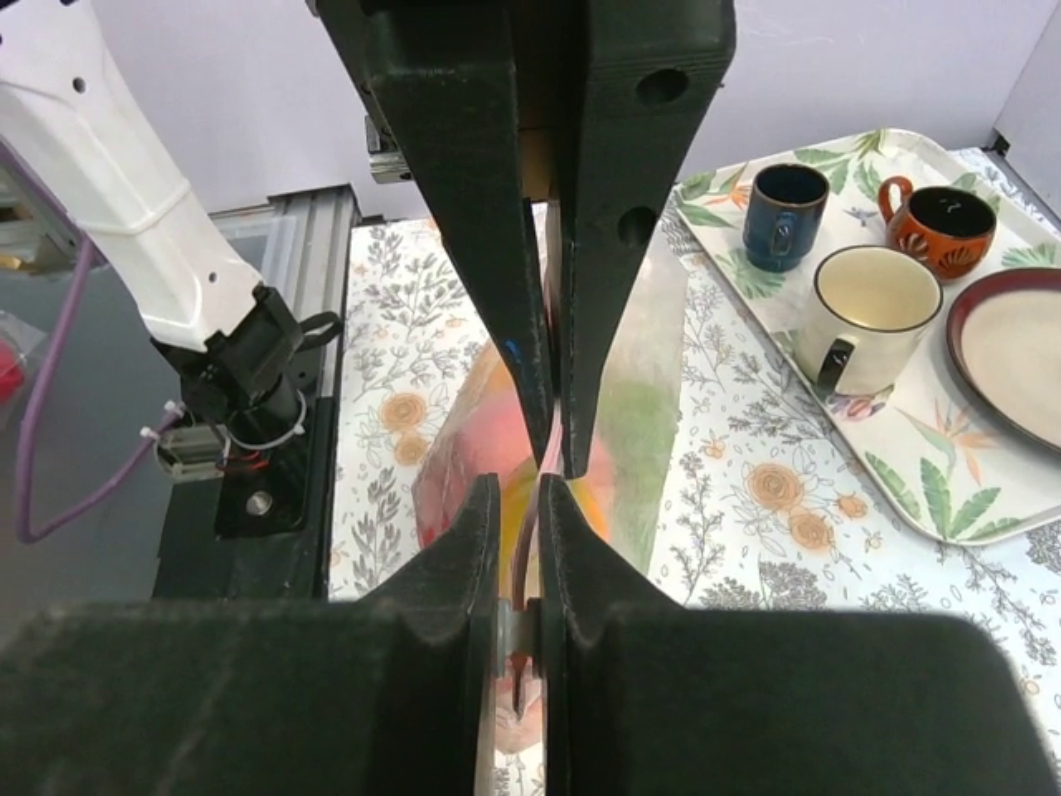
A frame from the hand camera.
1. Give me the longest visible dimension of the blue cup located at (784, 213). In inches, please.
close to 3.7 in
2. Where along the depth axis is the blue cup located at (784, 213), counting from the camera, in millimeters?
The blue cup located at (784, 213) sits about 552 mm away.
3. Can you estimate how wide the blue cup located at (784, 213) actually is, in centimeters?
About 6.3 cm.
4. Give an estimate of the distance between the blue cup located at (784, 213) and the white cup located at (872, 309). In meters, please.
I'd say 0.117 m.
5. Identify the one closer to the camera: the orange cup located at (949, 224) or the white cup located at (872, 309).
The white cup is nearer.
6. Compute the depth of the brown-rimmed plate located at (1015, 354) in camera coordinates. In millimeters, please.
Roughly 527 mm from the viewpoint.
